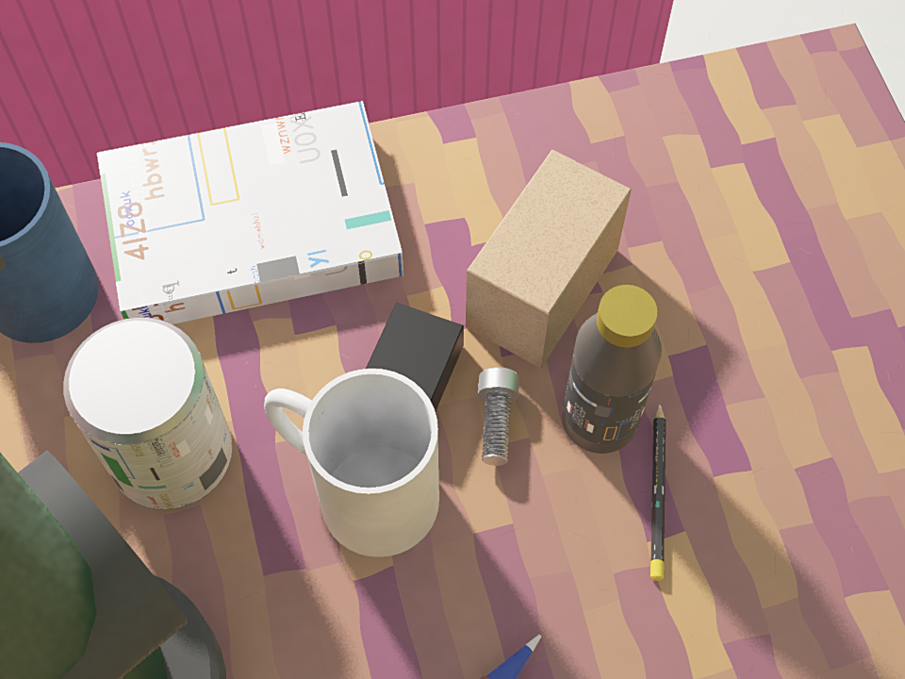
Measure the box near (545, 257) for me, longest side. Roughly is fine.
Approximately 12 cm.
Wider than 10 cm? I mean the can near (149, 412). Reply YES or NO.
NO.
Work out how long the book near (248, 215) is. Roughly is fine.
Approximately 18 cm.
